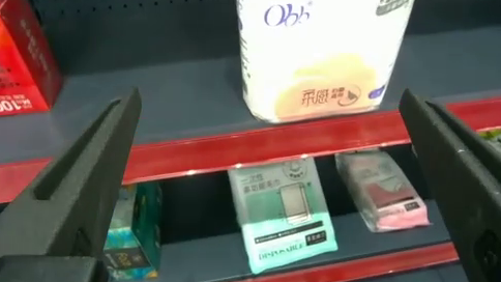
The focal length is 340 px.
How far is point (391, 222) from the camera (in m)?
0.665
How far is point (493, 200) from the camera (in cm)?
8.1
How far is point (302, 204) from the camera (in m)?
0.635
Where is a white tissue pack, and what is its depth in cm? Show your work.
Position in the image: (324, 19)
Edge pixels: (238, 21), (408, 21)
Apparent size = 408 - 238 = 170 px
Actual size ≈ 15.5 cm
Distance = focal length · actual size / apparent size = 340 · 15.5 / 170 = 31.0 cm
